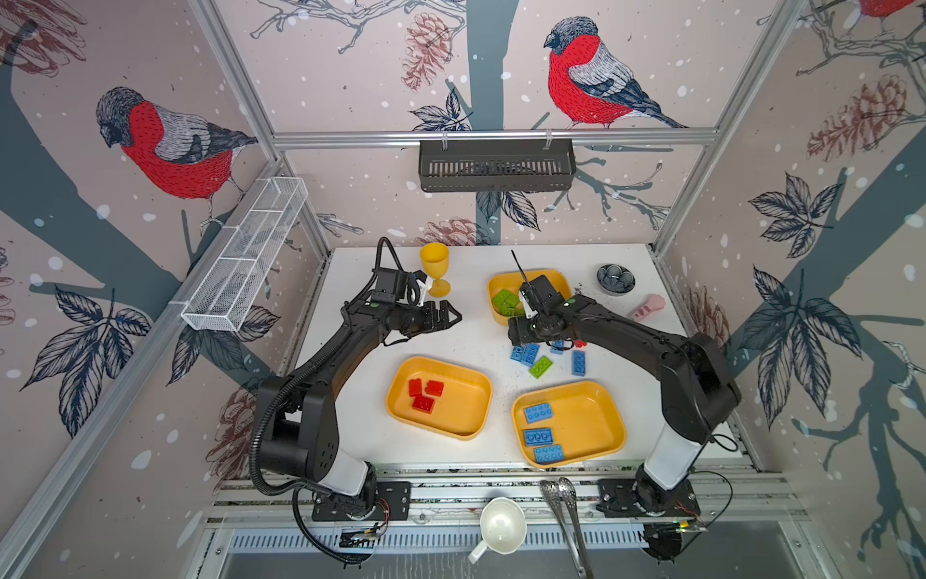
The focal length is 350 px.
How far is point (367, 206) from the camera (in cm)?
117.9
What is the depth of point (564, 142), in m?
0.947
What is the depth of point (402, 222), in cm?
122.4
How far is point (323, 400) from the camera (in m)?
0.437
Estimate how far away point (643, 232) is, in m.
1.241
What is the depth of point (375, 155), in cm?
104.0
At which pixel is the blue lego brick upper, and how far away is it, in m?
(545, 435), 0.814 m
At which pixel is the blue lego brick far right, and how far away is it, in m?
(578, 357), 0.946 m
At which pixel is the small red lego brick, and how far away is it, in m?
(415, 386), 0.910 m
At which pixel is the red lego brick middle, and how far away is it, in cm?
(434, 388), 90.2 cm
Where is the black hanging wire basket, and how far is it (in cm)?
(443, 167), 97.2 cm
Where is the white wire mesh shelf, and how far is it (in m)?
(273, 213), 0.909 m
